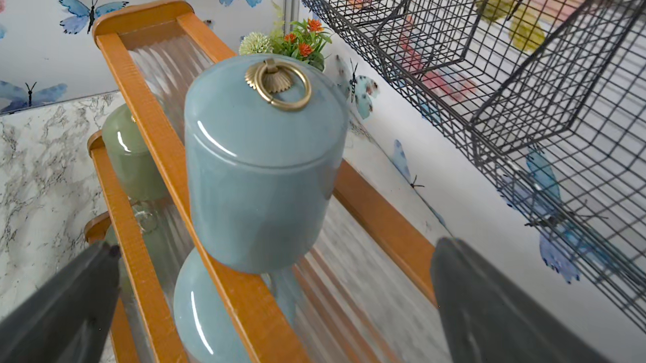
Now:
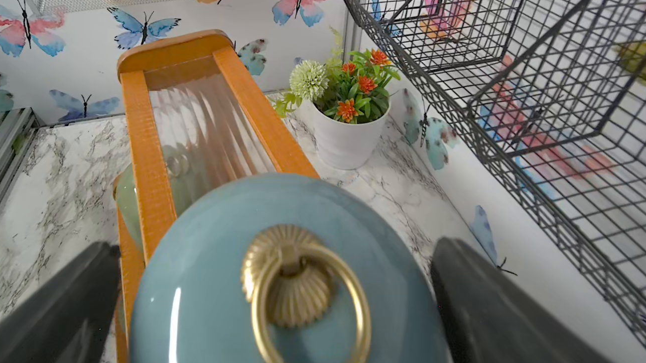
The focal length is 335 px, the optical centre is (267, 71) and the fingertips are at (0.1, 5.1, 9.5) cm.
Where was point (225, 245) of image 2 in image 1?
[230, 75]
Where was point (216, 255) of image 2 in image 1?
[226, 81]
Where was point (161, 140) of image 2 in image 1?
[145, 82]
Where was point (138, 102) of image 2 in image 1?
[119, 56]
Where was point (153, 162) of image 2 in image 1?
[144, 93]
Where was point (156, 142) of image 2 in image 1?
[143, 82]
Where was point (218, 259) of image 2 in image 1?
[227, 78]
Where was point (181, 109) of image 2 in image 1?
[153, 65]
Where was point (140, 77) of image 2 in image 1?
[115, 38]
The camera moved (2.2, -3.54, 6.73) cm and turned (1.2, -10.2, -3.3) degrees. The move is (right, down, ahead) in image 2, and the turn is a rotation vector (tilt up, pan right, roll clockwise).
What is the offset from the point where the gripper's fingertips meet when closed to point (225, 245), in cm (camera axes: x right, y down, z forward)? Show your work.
Match in image 1: (230, 75)
Lens distortion: small
Without the rotation = (230, 75) rotated by (-1.2, 10.2, 3.3) degrees = (289, 82)
Shift in y = 82 − 245 = -163 px
Pixels from centre = 82 − 71 = 11 px
Depth = (focal length × move down − pixels from centre × move ahead) ÷ shift = (335 × (-3.54) − 11 × 6.73) ÷ (-163) = (-1185.9 − 74.03) ÷ (-163) = -1259.93 ÷ (-163) = 7.7 cm
Right of the camera ≈ -1.0 cm
Down from the camera ≈ 3.8 cm
Offset = (right, down, depth) − fingertips = (-1.0, 3.8, 7.7) − (0.1, 5.1, 9.5) = (-1.1, -1.3, -1.8) cm
Would closing now pinch that exact spot? no
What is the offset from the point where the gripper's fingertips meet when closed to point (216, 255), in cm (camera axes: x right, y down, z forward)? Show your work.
Match in image 1: (226, 81)
Lens distortion: small
Without the rotation = (226, 81) rotated by (-1.2, 10.2, 3.3) degrees = (285, 87)
Shift in y = 87 − 255 = -168 px
Pixels from centre = 87 − 71 = 16 px
Depth = (focal length × move down − pixels from centre × move ahead) ÷ shift = (335 × (-3.54) − 16 × 6.73) ÷ (-168) = (-1185.9 − 107.68) ÷ (-168) = -1293.58 ÷ (-168) = 7.7 cm
Right of the camera ≈ -1.2 cm
Down from the camera ≈ 4.0 cm
Offset = (right, down, depth) − fingertips = (-1.2, 4.0, 7.7) − (0.1, 5.1, 9.5) = (-1.3, -1.1, -1.8) cm
Would closing now pinch that exact spot? maybe
